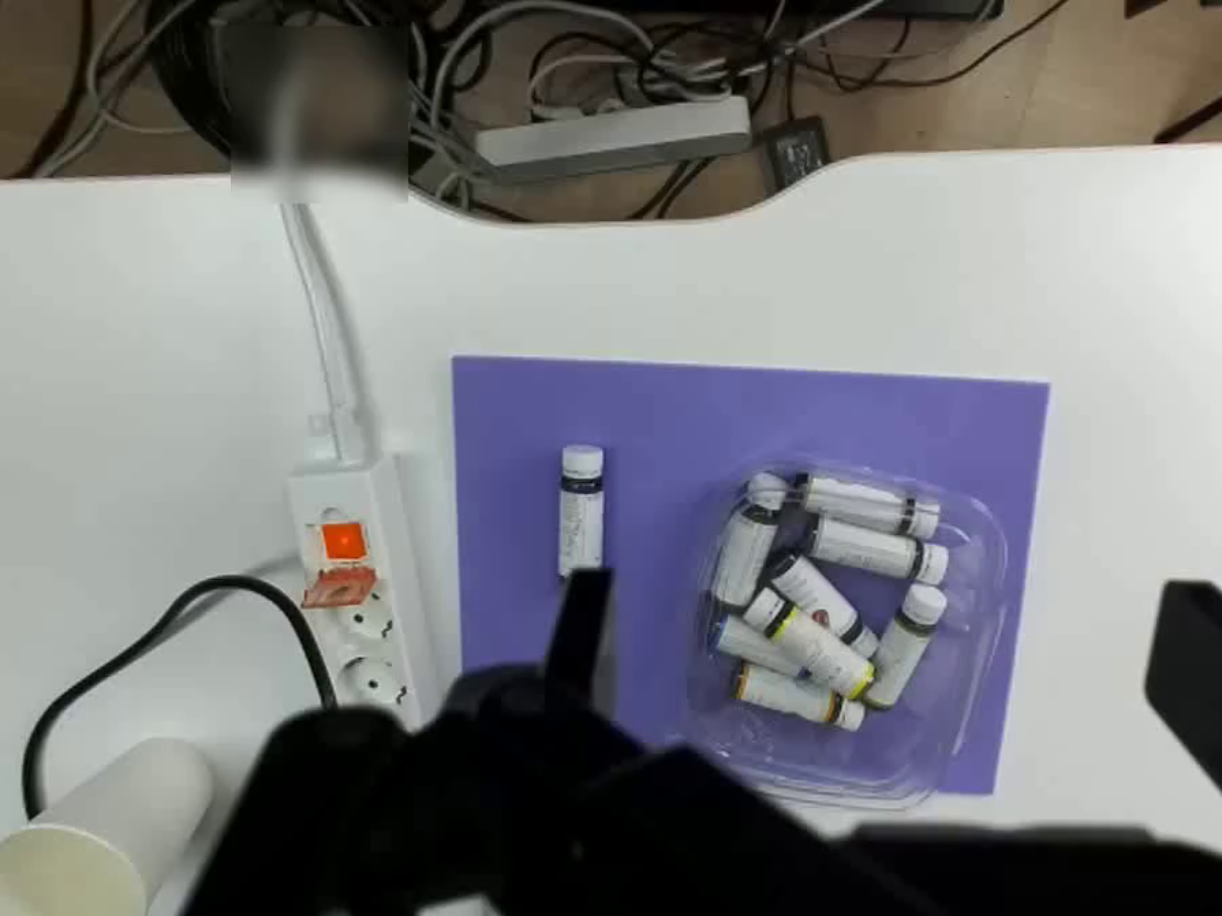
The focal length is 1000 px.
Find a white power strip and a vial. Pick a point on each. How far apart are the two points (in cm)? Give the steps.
White power strip: pixel (348, 503), depth ≈ 53.2 cm
Vial: pixel (925, 602), depth ≈ 55.2 cm
Gap in the image plane ≈ 31.5 cm
Depth gap = 55.2 - 53.2 = 2.0 cm
Straight-line distance = √(gap in the image plane² + depth gap²) = √(31.5² + 2.0²) = 31.6 cm
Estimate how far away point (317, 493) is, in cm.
53.1
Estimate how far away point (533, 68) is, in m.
1.362
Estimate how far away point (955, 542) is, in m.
0.564
